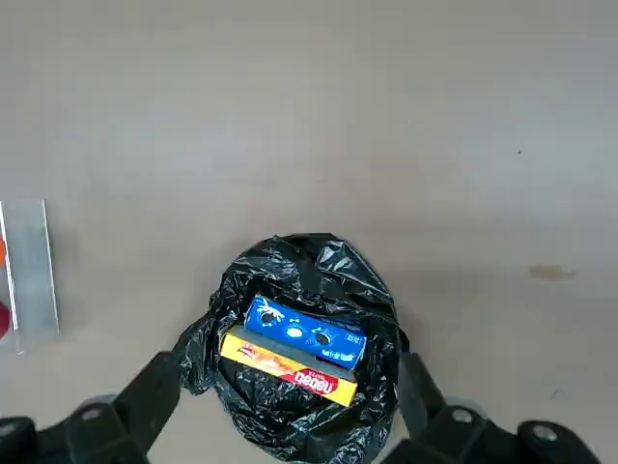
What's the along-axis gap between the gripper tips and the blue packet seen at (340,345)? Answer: 14.9 inches
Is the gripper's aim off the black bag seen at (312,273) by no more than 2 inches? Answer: yes
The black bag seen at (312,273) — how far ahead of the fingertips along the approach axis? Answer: 13.3 inches
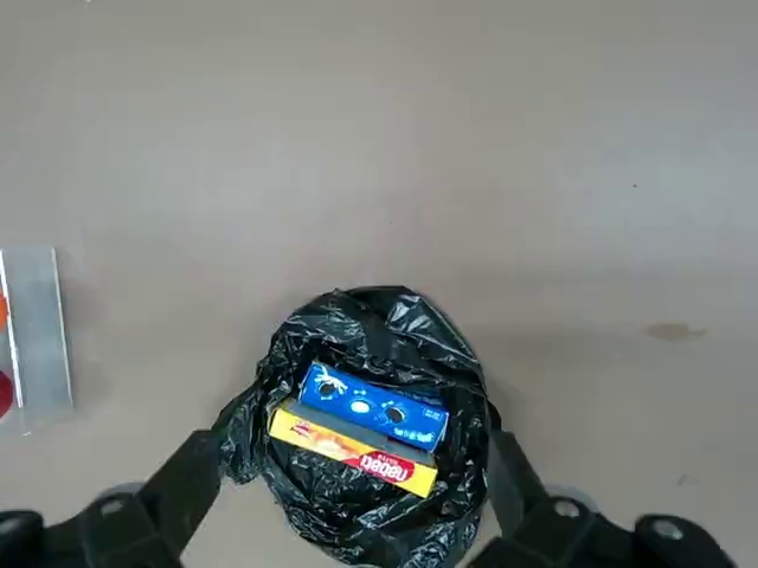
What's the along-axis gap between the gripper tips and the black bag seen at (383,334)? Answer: 13.4 inches
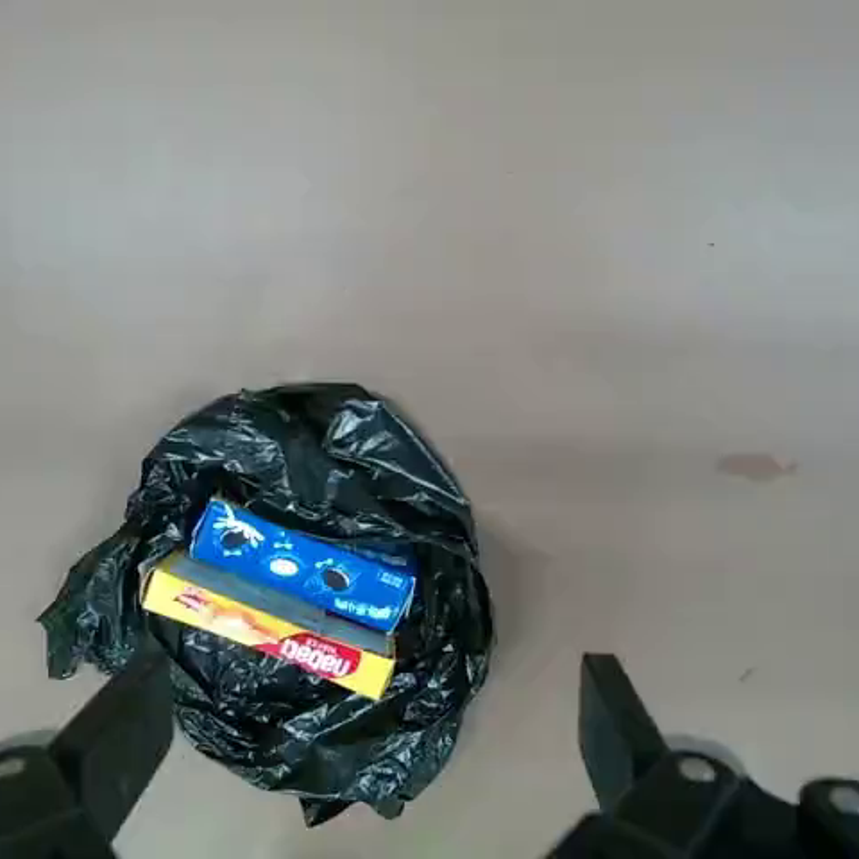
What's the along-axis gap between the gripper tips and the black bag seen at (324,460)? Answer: 13.5 inches
